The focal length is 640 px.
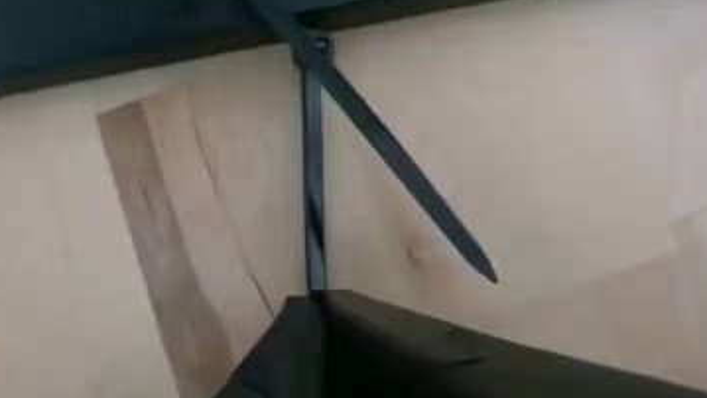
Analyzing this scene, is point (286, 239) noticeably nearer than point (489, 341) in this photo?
No

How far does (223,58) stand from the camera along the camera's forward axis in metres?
0.12

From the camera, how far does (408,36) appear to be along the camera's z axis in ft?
0.39

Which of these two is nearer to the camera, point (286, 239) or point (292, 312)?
point (292, 312)

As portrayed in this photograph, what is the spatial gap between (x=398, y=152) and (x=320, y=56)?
0.89 inches

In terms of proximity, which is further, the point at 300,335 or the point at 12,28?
the point at 12,28

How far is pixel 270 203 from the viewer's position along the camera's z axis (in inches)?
4.57

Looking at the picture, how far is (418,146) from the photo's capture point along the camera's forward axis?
0.12 m

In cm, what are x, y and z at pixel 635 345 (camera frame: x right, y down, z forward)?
(4.7, 2.5, 11.6)

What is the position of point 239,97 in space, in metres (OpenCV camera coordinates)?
(-0.021, -0.019, 0.117)

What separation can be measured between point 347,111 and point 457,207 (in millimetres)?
26

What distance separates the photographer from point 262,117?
0.383 ft

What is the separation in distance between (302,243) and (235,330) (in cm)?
2.0

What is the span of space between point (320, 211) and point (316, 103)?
0.065 feet

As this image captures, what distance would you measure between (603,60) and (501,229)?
0.03 metres

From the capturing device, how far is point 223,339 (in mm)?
115

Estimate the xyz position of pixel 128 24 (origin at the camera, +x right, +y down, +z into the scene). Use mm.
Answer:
(-41, -32, 113)

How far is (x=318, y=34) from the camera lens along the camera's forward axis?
0.12 meters

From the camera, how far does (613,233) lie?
117mm

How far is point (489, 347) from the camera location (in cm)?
7.3
